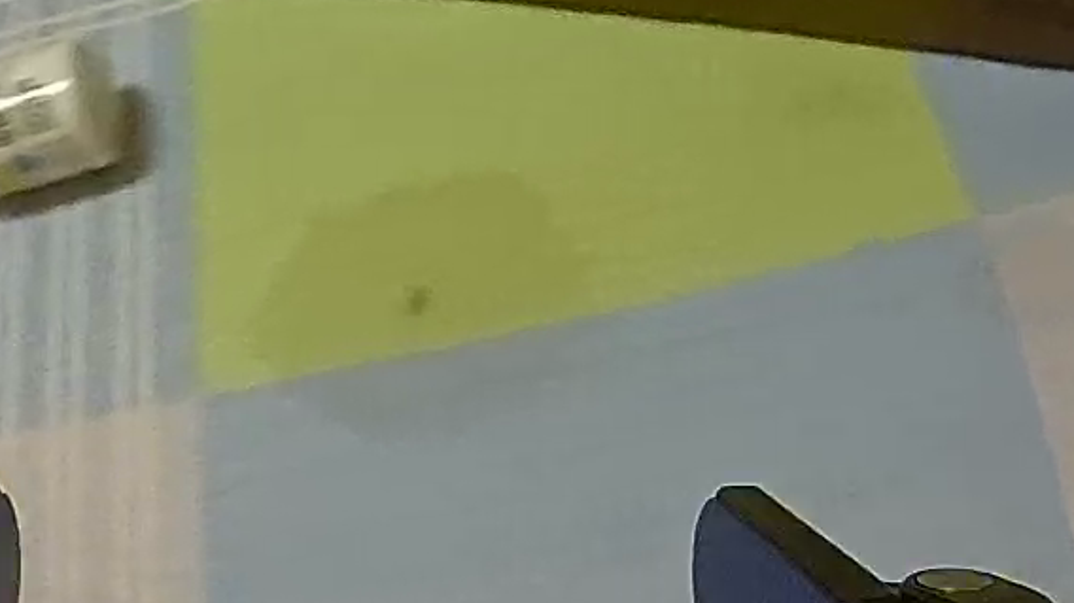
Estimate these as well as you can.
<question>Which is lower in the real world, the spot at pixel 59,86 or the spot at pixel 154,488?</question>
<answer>The spot at pixel 154,488.</answer>
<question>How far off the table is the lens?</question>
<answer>23.0cm.</answer>
